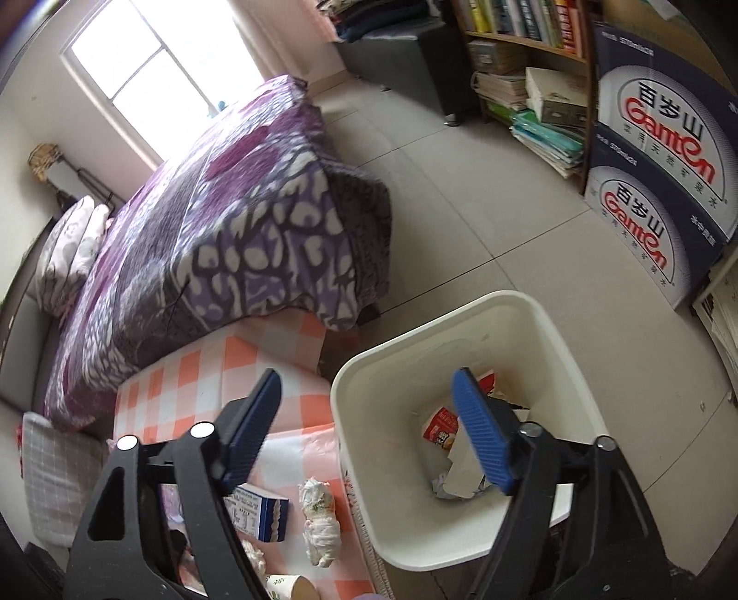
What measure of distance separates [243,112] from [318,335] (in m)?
0.904

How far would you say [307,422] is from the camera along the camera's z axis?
28.8 centimetres

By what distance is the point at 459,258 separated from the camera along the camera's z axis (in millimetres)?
603

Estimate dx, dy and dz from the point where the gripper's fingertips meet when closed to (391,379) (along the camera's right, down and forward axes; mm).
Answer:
(25, 52, 186)

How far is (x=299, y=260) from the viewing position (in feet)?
1.141

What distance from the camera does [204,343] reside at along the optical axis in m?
0.394

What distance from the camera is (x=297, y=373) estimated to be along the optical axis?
0.342m

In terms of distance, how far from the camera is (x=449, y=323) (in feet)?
0.875

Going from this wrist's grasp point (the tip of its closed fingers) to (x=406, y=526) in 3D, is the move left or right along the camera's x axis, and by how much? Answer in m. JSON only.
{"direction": "right", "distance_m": 0.038}

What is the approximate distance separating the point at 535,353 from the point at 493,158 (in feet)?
2.253

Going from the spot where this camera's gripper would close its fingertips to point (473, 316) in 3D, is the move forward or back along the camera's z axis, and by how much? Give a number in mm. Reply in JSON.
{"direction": "forward", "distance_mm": 136}

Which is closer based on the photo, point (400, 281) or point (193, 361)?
point (193, 361)

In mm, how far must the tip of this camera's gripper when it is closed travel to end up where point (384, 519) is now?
184

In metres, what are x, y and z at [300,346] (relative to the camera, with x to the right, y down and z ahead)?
(-0.107, 0.070, 0.432)

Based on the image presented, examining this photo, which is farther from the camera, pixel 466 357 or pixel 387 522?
pixel 466 357

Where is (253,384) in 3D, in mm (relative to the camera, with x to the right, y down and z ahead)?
(-144, 103, 325)

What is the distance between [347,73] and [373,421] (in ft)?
7.553

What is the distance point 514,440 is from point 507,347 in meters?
0.294

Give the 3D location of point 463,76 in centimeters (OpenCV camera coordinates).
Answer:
(30.6, -72.9, 67.1)

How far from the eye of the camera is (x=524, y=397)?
0.354 meters

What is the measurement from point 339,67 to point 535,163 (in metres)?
1.828

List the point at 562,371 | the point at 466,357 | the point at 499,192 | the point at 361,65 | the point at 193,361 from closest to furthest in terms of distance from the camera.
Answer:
the point at 562,371 < the point at 466,357 < the point at 193,361 < the point at 499,192 < the point at 361,65

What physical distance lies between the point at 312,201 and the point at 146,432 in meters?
0.471

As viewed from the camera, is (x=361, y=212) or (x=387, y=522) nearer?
(x=387, y=522)

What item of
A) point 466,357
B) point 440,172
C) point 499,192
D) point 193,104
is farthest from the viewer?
point 193,104

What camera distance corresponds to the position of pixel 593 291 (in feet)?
1.453

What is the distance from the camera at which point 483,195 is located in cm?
66.1
